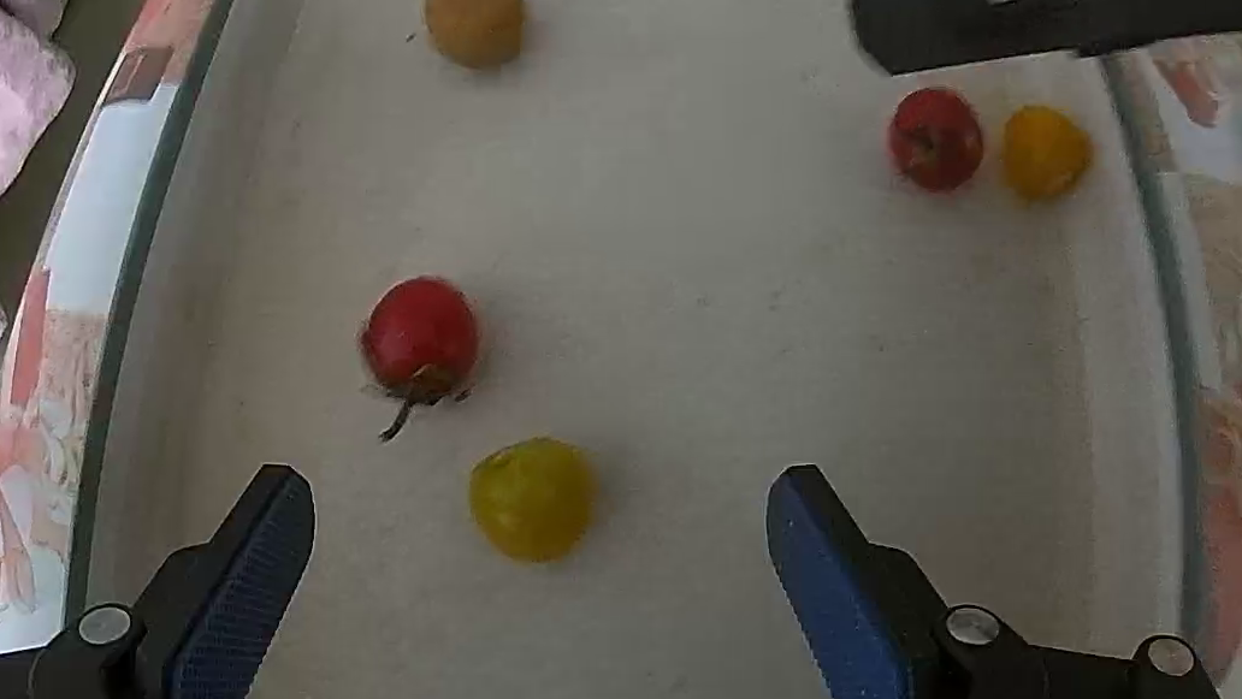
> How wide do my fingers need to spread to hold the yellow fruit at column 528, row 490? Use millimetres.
22mm
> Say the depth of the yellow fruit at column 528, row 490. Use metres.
0.123m
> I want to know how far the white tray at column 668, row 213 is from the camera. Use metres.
0.157m
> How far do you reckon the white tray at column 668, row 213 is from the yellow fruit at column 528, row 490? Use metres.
0.067m
